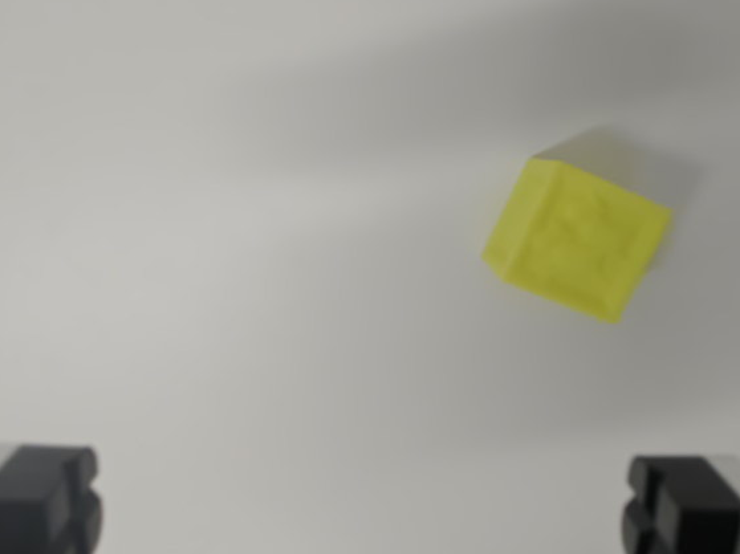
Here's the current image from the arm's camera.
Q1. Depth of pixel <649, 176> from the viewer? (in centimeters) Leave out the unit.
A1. 33.9

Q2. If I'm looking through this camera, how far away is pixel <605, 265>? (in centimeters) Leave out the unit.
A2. 30.1

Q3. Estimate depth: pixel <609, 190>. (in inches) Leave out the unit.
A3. 11.6

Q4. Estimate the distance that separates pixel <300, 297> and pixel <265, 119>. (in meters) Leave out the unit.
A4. 0.092

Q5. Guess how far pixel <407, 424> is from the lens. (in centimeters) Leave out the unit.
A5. 36.6

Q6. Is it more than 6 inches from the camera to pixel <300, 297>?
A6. Yes

